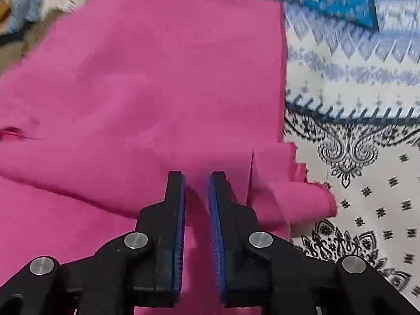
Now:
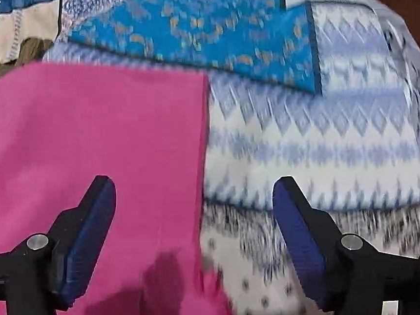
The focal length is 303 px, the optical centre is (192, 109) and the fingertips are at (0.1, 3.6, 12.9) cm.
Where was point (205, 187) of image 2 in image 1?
[286, 94]
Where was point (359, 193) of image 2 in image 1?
out of view
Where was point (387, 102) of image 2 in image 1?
out of view
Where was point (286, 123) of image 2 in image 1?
[351, 50]
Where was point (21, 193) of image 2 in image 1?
[105, 95]
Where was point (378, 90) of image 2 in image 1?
out of view
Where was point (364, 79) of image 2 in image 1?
[414, 22]
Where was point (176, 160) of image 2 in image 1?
[260, 69]
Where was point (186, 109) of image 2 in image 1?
[266, 28]
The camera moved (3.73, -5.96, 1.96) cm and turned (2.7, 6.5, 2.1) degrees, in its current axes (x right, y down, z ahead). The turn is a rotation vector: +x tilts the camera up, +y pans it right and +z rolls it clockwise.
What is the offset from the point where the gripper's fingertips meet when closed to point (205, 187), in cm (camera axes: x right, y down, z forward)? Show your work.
Match in image 1: (286, 94)
Lens distortion: small
Without the rotation = (286, 94) rotated by (-2.7, -6.5, -2.1) degrees = (249, 106)
Disparity in y = 106 - 187 = -81 px
Pixels from centre = 106 - 109 = -3 px
Depth = (focal length · move down - pixels from centre · move ahead) / disparity = (303 · (-5.96) - (-3) · 1.96) / (-81) = (-1805.88 - (-5.88)) / (-81) = -1800 / (-81) = 22.2 cm
Right of the camera = (x - centre x) · depth / focal length = (205 - 192) · 22.2 / 303 = 1.0 cm
Down from the camera = (y - centre y) · depth / focal length = (187 - 109) · 22.2 / 303 = 5.7 cm
From the fingertips = (right, down, depth) - fingertips = (1.0, 5.7, 22.2) - (0.1, 3.6, 12.9) = (0.9, 2.1, 9.3) cm
Between the fingers? no
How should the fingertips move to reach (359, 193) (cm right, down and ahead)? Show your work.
Match in image 1: out of view, so can't triangulate
Depth by eye ≈ 19.2 cm
Right of the camera ≈ 12.2 cm
Down from the camera ≈ 6.2 cm
From the fingertips = (right, down, depth) - fingertips = (12.2, 6.2, 19.2) - (0.1, 3.6, 12.9) = (12.1, 2.6, 6.3) cm
Between the fingers? no
